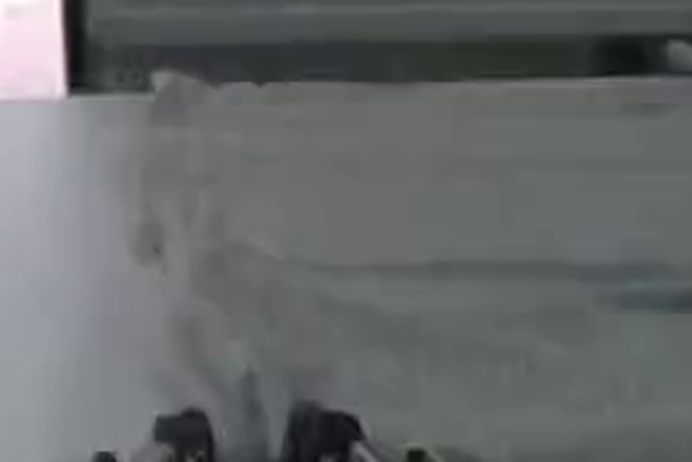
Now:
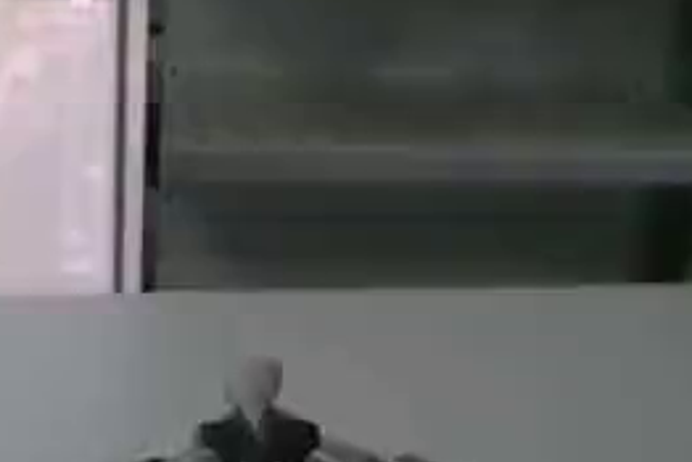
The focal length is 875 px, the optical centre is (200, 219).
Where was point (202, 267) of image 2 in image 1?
hidden
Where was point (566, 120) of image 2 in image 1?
out of view
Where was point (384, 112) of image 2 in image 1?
out of view
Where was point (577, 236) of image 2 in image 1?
hidden
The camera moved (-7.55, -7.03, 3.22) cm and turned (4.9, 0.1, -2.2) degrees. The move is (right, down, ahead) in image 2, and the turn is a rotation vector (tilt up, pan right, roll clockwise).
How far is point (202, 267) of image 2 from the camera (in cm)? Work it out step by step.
Same point in image 1: hidden, so can't triangulate
Depth by eye ≈ 143.7 cm
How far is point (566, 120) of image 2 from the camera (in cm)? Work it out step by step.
Same point in image 1: out of view, so can't triangulate
Depth by eye ≈ 123.2 cm
